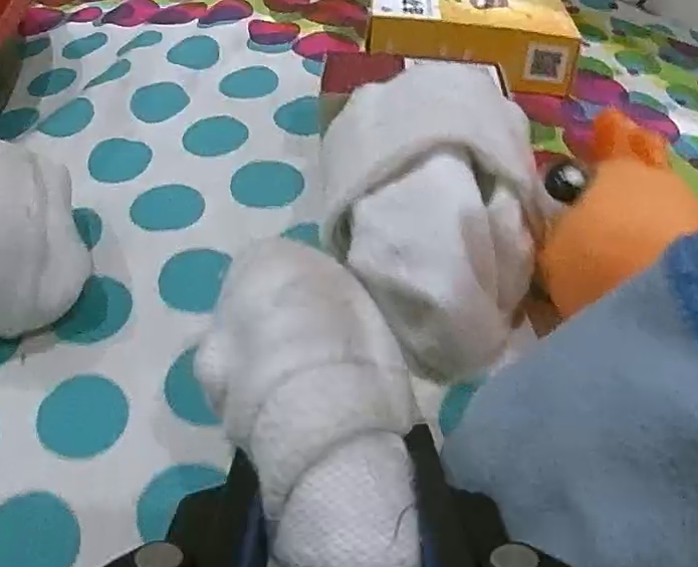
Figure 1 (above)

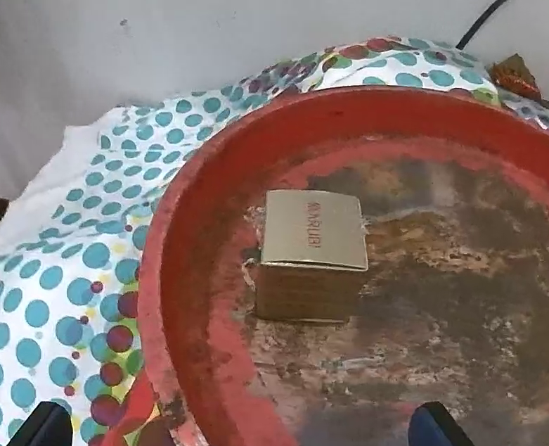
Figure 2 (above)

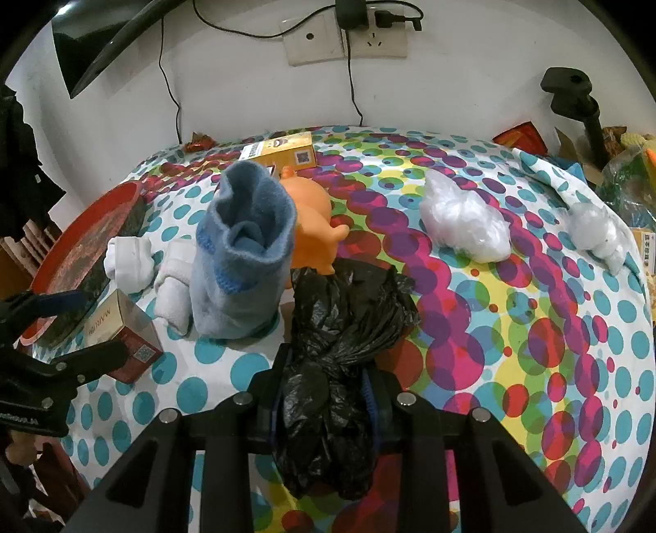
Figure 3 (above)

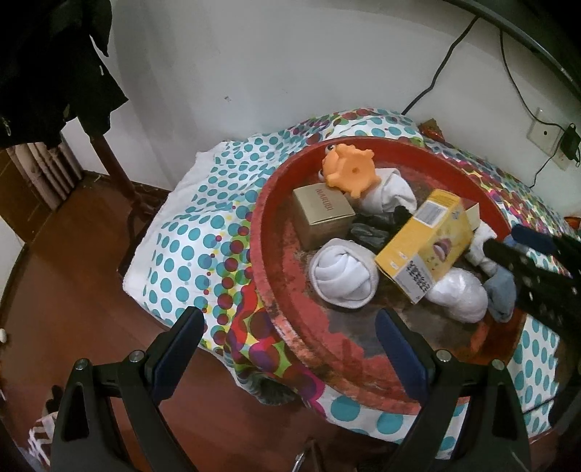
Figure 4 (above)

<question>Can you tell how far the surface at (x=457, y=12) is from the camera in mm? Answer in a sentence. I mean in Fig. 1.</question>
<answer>The surface at (x=457, y=12) sits about 226 mm away.</answer>
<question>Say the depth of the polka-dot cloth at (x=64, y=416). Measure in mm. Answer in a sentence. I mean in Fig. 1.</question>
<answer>I'd estimate 141 mm.</answer>
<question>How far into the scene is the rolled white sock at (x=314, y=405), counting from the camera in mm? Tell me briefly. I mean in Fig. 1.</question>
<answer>94 mm from the camera.</answer>
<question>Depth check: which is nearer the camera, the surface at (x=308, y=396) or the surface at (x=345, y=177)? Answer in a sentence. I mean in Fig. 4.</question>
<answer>Pretty sure it's the surface at (x=308, y=396).</answer>
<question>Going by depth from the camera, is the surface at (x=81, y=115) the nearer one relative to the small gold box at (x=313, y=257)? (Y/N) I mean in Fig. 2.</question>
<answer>N</answer>
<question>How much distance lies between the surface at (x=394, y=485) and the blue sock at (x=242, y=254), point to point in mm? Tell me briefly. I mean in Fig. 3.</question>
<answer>~119 mm</answer>
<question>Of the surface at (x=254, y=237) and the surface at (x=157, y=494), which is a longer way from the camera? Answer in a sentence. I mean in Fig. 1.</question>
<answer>I think the surface at (x=254, y=237).</answer>
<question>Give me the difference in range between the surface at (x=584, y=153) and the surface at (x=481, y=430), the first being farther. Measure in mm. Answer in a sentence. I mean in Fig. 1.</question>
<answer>It's 120 mm farther away.</answer>
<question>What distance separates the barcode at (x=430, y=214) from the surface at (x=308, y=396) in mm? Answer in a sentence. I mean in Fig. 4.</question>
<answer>That's roughly 174 mm.</answer>
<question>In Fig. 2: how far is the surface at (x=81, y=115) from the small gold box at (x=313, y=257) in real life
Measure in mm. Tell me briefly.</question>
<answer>Estimated: 694 mm.</answer>
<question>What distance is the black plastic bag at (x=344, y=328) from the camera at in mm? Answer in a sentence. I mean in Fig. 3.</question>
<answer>I'd estimate 103 mm.</answer>
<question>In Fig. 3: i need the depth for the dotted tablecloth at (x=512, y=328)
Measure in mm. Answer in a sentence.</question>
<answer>That's 119 mm.</answer>
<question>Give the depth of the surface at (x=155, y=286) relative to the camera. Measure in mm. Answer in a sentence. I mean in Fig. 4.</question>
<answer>It's about 337 mm away.</answer>
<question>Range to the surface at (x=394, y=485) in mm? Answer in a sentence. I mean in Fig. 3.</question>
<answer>The depth is 86 mm.</answer>
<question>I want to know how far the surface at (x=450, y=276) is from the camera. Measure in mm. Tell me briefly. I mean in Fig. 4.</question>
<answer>155 mm from the camera.</answer>
